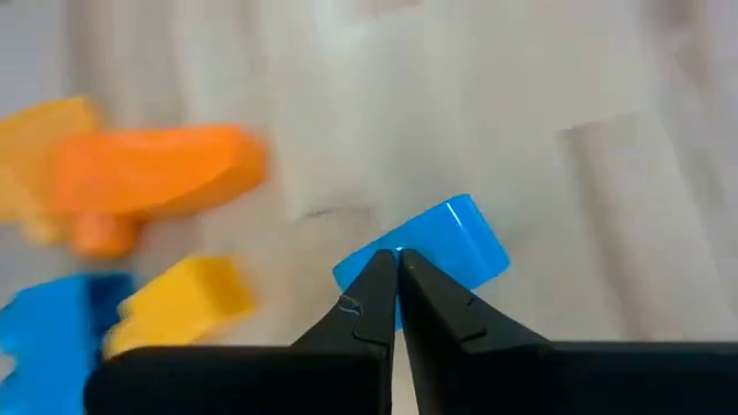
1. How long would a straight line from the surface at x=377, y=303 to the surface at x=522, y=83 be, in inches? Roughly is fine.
6 inches
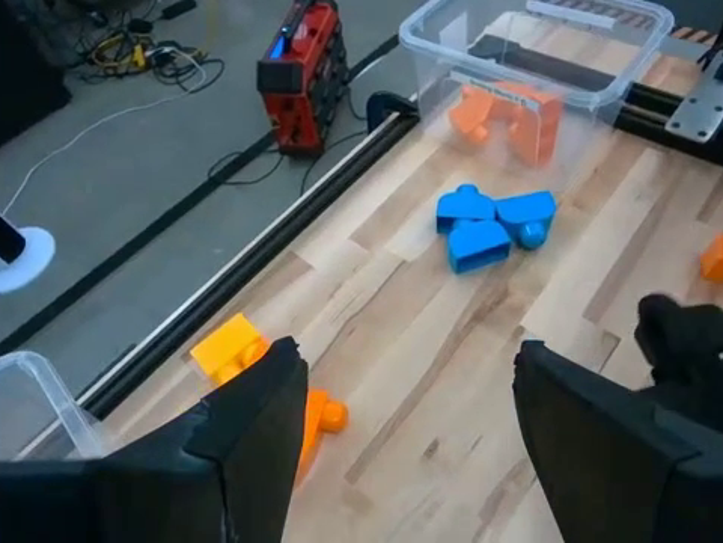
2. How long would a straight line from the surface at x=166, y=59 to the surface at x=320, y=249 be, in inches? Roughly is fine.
93 inches
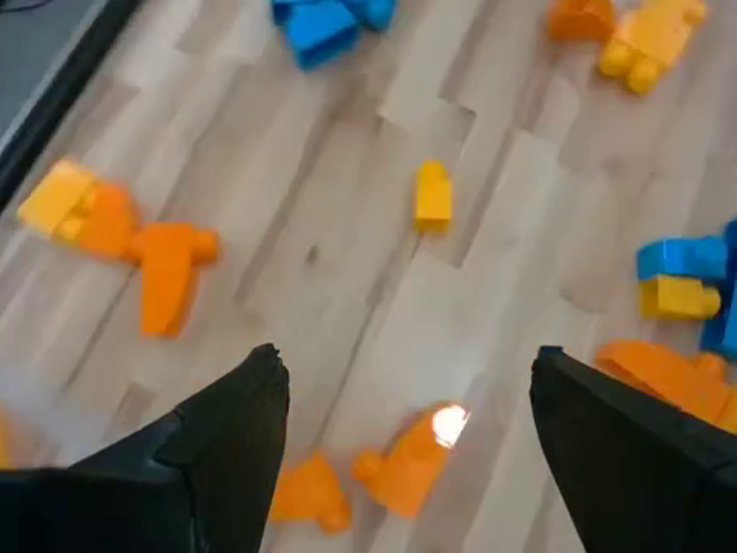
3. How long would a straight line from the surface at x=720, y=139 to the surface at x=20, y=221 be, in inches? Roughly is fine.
26 inches
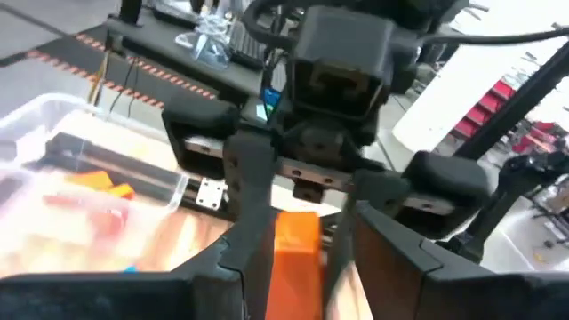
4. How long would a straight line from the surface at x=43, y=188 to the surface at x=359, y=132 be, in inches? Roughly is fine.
16 inches
